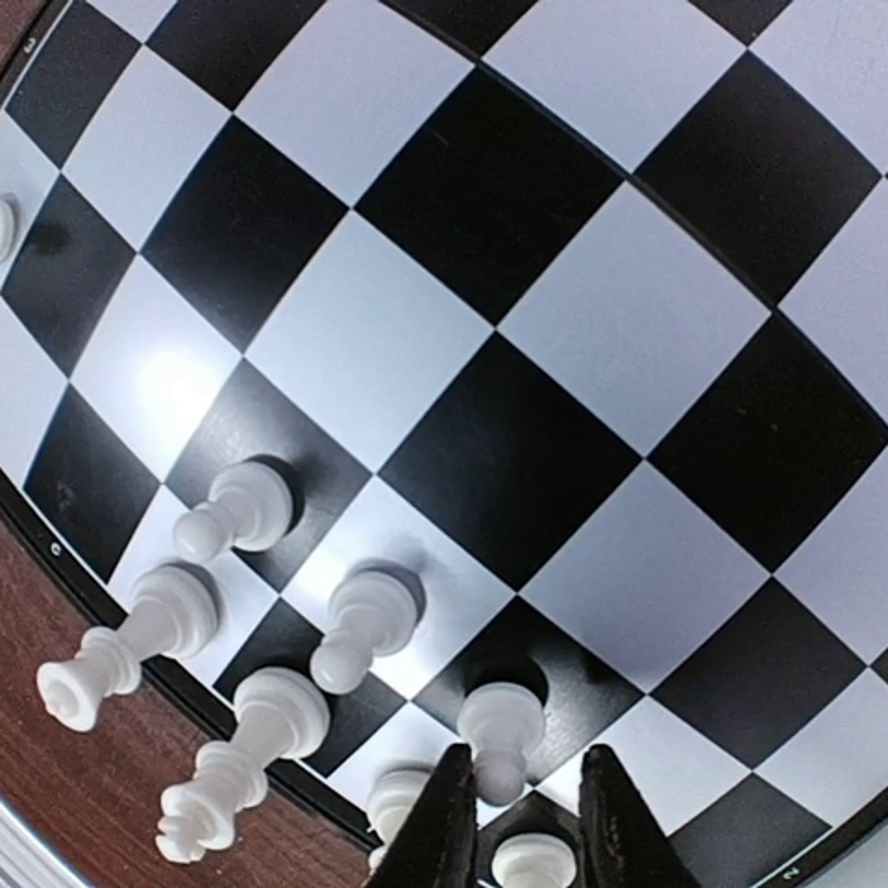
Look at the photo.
Q: Along the approach vector, what's the offset from the TCP to the small white plastic pawn @ (374, 609) in centimeters?
A: 1.7 cm
Q: In the left-right direction, how far is the small white plastic pawn @ (374, 609) from the fingers?
Options: right by 2.5 cm | left by 2.5 cm
A: left by 2.5 cm
Q: How far up or down in the gripper frame must the TCP shift to be aligned with the small white plastic pawn @ (374, 609)?
Options: up by 2.1 cm | down by 2.1 cm
A: up by 2.1 cm
